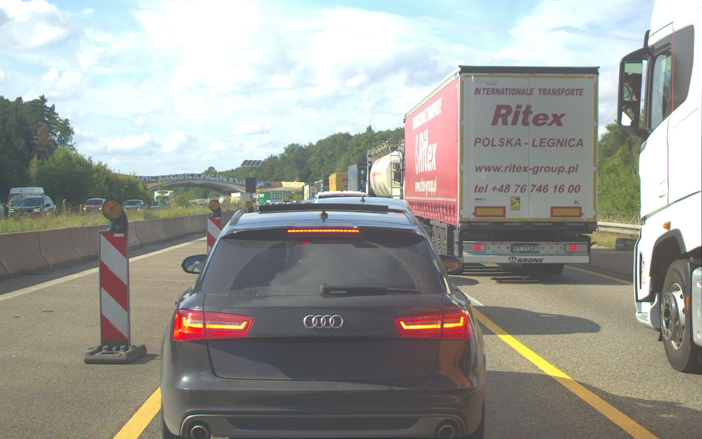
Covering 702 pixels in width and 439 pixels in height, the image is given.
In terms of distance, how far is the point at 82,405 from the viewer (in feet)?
30.5

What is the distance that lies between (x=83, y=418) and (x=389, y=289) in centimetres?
303

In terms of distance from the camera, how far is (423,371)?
6415 millimetres

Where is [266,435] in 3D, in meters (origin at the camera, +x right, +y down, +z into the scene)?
(-0.41, 1.11, 6.33)

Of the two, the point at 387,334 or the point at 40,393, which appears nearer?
the point at 387,334

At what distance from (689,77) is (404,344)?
19.0 ft

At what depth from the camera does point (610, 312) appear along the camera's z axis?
1718cm

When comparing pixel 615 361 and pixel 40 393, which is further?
pixel 615 361

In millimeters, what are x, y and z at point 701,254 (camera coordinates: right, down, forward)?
(2917, 321, 10353)

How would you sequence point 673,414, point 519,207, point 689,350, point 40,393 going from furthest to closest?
point 519,207, point 689,350, point 40,393, point 673,414

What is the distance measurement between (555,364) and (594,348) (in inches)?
62.2

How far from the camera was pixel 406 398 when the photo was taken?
6.41 metres

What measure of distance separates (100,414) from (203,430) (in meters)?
2.73

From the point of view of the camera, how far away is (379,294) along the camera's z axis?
6.88 meters

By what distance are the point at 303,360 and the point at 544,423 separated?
2.73m

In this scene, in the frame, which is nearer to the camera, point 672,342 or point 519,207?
point 672,342

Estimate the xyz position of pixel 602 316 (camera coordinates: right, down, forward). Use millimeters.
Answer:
(3374, 1344, 16638)

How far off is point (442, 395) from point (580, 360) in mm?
5953

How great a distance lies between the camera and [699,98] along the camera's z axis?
10677 millimetres

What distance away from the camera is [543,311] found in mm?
17306

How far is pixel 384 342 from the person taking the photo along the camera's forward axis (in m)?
6.38

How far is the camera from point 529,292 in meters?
21.0

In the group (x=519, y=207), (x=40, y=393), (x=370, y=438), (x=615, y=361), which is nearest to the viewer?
(x=370, y=438)
